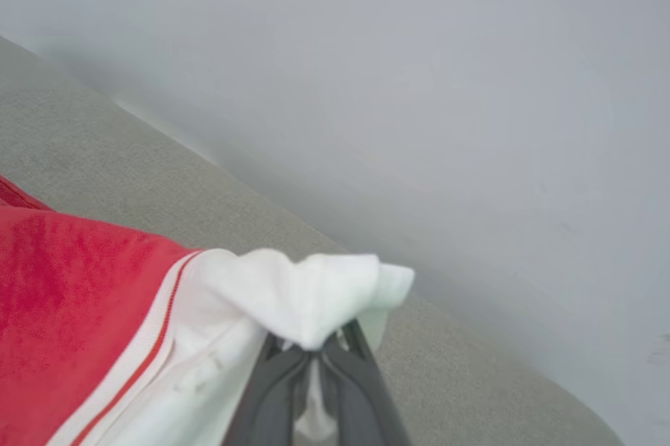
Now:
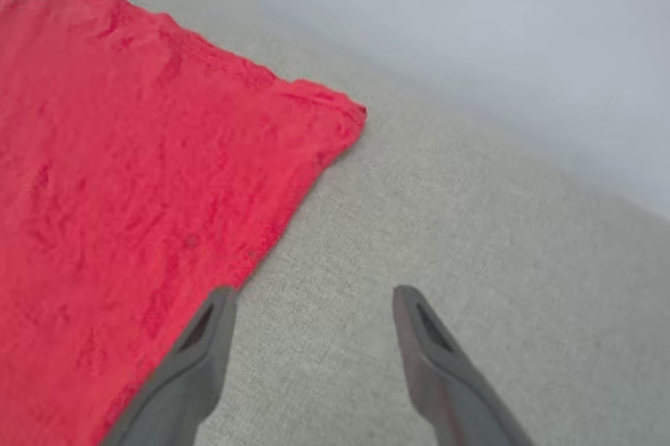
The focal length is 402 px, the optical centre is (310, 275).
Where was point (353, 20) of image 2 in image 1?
[319, 185]
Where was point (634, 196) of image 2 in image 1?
[540, 349]
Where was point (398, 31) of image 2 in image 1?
[353, 199]
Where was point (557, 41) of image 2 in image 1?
[474, 229]
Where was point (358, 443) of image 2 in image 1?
out of view
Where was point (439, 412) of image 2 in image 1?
on the gripper
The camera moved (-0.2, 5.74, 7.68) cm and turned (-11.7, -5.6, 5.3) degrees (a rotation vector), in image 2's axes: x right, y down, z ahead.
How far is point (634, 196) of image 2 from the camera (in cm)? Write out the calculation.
In image 1: (540, 349)
Lens distortion: too large to triangulate
Depth ~ 50.2 cm
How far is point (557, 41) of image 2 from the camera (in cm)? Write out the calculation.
In image 1: (474, 229)
Lens distortion: too large to triangulate
Depth ~ 41.3 cm
